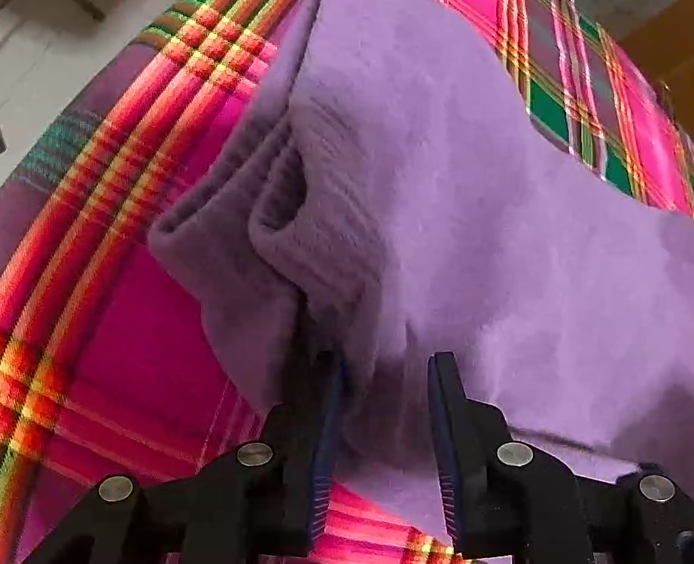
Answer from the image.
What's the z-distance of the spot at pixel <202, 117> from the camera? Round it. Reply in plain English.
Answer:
The camera is 0.14 metres from the spot at pixel <202, 117>.
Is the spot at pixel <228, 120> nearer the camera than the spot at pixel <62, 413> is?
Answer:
no
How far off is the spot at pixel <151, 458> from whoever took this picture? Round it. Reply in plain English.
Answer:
0.11 metres, roughly.
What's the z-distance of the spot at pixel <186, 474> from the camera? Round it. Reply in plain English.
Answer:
Maybe 0.11 metres.
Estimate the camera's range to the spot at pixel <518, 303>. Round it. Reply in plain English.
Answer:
Somewhere near 0.16 metres.
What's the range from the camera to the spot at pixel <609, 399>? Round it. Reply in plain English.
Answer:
Depth: 0.19 metres.
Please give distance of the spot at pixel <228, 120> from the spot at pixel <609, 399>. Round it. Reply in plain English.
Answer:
They're about 0.20 metres apart.
